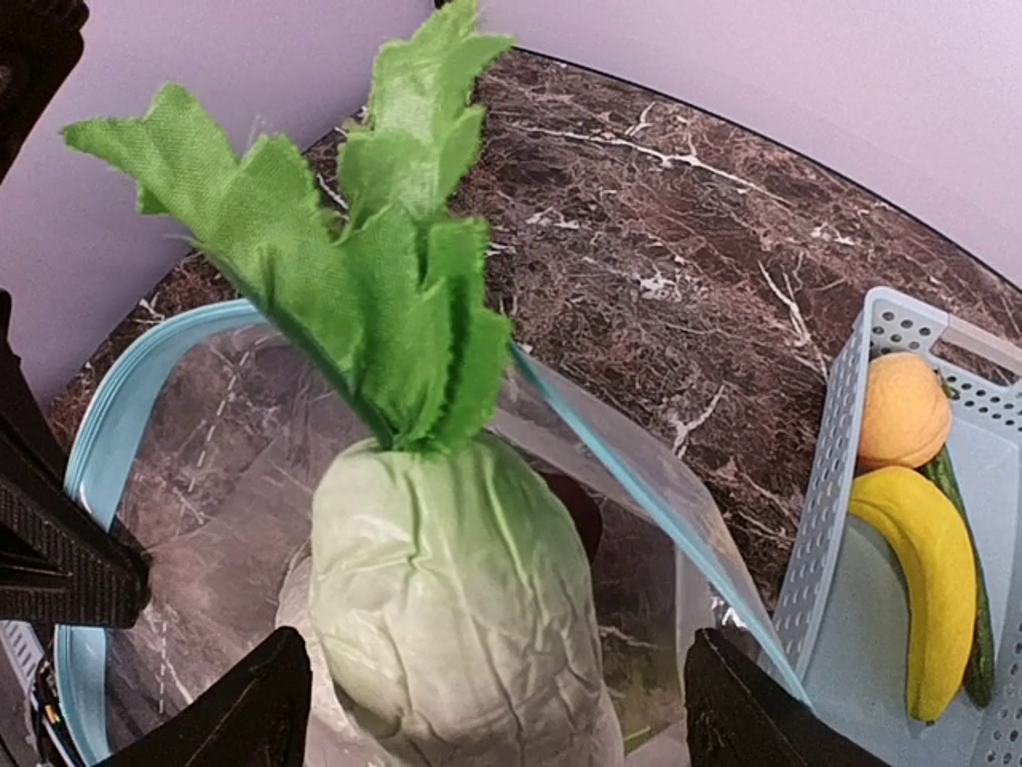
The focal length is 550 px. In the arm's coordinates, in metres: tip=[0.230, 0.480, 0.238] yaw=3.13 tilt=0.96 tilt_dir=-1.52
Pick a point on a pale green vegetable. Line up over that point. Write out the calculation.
Pale green vegetable: at (447, 606)
Going straight down, the gripper lands at: (498, 662)
Offset right in the image ≈ -0.004 m
Offset up in the image ≈ 0.008 m
Image right, in the arm's axes = (cos(yaw), sin(yaw)) = (cos(3.13), sin(3.13)) = (-1.000, 0.012)
Image up, in the arm's axes = (-sin(yaw), cos(yaw)) = (-0.012, -1.000)
Move = offset right · image right + offset up · image up = -0.004 · (-1.000, 0.012) + 0.008 · (-0.012, -1.000) = (0.004, -0.008) m
New position = tip + move = (0.230, 0.480) + (0.004, -0.008) = (0.234, 0.472) m
Distance to move = √(0.004² + (-0.008)²) = 0.009 m
Already lined up (within 0.02 m)? 0.009 < 0.02, so yes
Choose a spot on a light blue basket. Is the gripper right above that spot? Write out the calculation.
Light blue basket: at (831, 464)
Going straight down, the gripper lands at: (498, 662)
Offset right in the image ≈ 0.175 m
Offset up in the image ≈ 0.092 m
Image right, in the arm's axes = (cos(yaw), sin(yaw)) = (cos(3.13), sin(3.13)) = (-1.000, 0.012)
Image up, in the arm's axes = (-sin(yaw), cos(yaw)) = (-0.012, -1.000)
Move = offset right · image right + offset up · image up = 0.175 · (-1.000, 0.012) + 0.092 · (-0.012, -1.000) = (-0.176, -0.090) m
New position = tip + move = (0.230, 0.480) + (-0.176, -0.090) = (0.054, 0.390) m
Distance to move = √((-0.176)² + (-0.090)²) = 0.198 m
Lined up (within 0.02 m)? 0.198 ≥ 0.02, so no
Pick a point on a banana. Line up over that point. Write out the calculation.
Banana: at (919, 568)
Going straight down, the gripper lands at: (498, 662)
Offset right in the image ≈ 0.227 m
Offset up in the image ≈ 0.023 m
Image right, in the arm's axes = (cos(yaw), sin(yaw)) = (cos(3.13), sin(3.13)) = (-1.000, 0.012)
Image up, in the arm's axes = (-sin(yaw), cos(yaw)) = (-0.012, -1.000)
Move = offset right · image right + offset up · image up = 0.227 · (-1.000, 0.012) + 0.023 · (-0.012, -1.000) = (-0.227, -0.020) m
New position = tip + move = (0.230, 0.480) + (-0.227, -0.020) = (0.003, 0.460) m
Distance to move = √((-0.227)² + (-0.020)²) = 0.228 m
Already lined up (within 0.02 m)? 0.228 ≥ 0.02, so no
